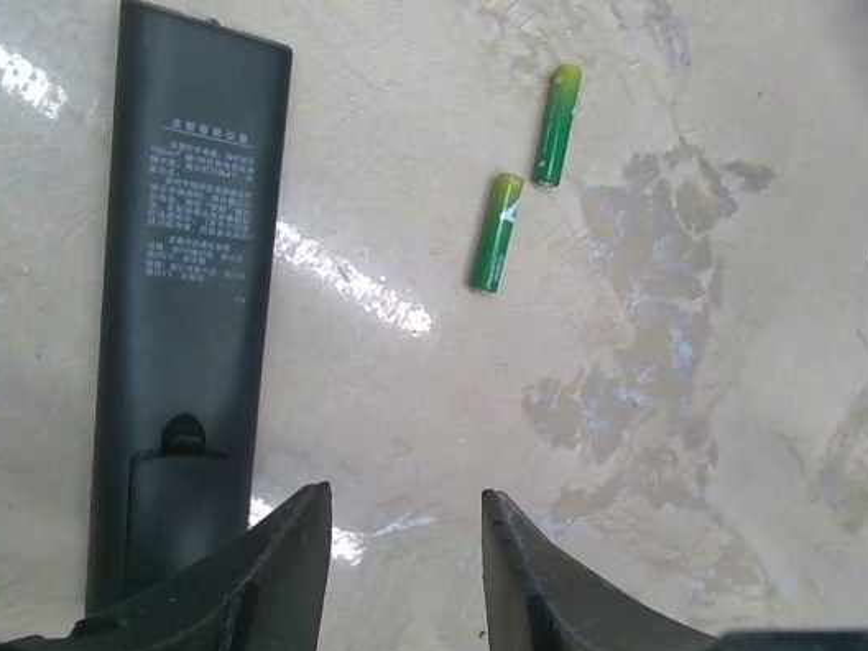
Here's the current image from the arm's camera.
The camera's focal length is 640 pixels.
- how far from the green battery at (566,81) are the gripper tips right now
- 17.7 centimetres.
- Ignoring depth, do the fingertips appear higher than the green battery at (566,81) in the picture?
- No.
